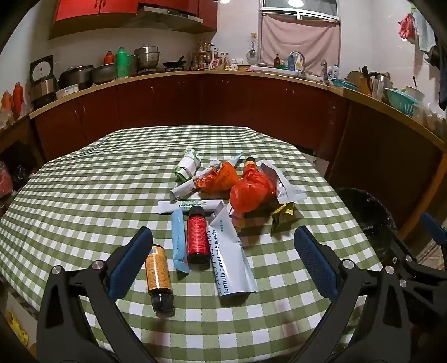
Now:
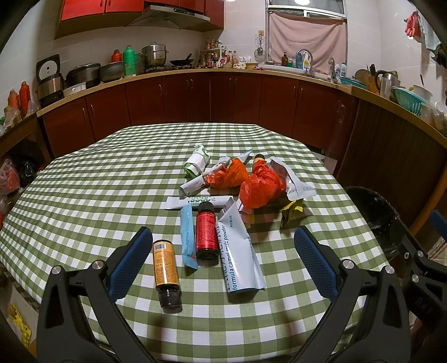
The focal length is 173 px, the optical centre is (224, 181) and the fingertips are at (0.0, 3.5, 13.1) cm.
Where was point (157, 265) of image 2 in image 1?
[149, 270]
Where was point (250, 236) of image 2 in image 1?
[241, 240]
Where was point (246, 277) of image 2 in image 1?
[237, 281]
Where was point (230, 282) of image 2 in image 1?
[222, 286]
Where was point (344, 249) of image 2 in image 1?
[336, 251]
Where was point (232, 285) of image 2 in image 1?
[224, 289]
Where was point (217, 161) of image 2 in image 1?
[208, 165]
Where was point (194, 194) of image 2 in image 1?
[185, 198]
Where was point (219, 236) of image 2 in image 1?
[209, 240]
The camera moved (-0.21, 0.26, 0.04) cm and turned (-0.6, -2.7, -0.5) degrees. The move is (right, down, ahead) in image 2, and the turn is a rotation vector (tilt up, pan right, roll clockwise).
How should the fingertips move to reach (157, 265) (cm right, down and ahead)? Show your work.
Match in image 1: (149, 270)
Lens distortion: too large to triangulate
Estimated depth ~ 14.5 cm
Right of the camera ~ -6.5 cm
Down from the camera ~ 8.3 cm
From the fingertips = (right, down, depth) - fingertips = (-6.5, 8.3, 14.5) - (0.0, 3.5, 13.1) = (-6.5, 4.8, 1.4) cm
Would the fingertips close on that exact spot? no
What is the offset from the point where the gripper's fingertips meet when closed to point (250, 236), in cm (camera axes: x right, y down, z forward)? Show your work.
Match in image 1: (241, 240)
Lens distortion: small
Corrected for the turn = (241, 240) rotated by (0.6, 2.7, 0.5) degrees = (249, 238)
Disparity in y = 238 - 236 = 2 px, too small to triangulate
Estimated depth ~ 19.4 cm
Right of the camera ~ 3.1 cm
Down from the camera ~ 6.5 cm
From the fingertips = (right, down, depth) - fingertips = (3.1, 6.5, 19.4) - (0.0, 3.5, 13.1) = (3.1, 3.0, 6.3) cm
Would the fingertips close on that exact spot? no
